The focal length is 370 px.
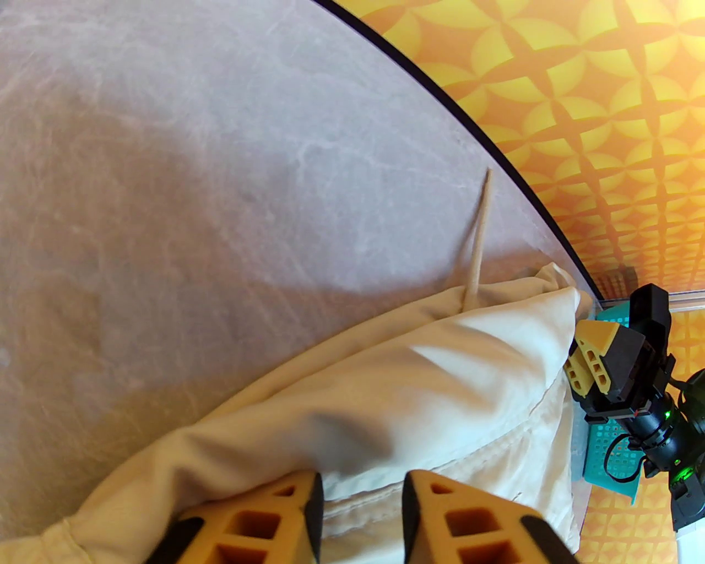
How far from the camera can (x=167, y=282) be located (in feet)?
0.280

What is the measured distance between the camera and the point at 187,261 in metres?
0.090

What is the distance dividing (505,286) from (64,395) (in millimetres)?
213

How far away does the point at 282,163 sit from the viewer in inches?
4.47

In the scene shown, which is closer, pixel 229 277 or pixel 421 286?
pixel 229 277

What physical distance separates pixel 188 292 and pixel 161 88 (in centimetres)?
6.2

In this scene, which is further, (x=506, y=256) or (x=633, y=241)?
(x=633, y=241)

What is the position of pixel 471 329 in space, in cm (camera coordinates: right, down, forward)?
(5.2, 1.6, 15.4)

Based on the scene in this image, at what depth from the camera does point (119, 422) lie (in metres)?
0.072

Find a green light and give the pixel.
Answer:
(668, 413)

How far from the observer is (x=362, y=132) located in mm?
143

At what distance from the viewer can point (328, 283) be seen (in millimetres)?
123

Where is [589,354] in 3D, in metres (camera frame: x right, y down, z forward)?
(0.202, 0.052, 0.262)

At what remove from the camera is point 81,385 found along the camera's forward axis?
0.066m

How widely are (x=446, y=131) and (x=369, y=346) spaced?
0.140 meters

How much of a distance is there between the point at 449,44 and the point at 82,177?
0.643 ft

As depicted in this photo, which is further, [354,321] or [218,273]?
[354,321]

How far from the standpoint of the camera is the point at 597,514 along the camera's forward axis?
55.3 cm
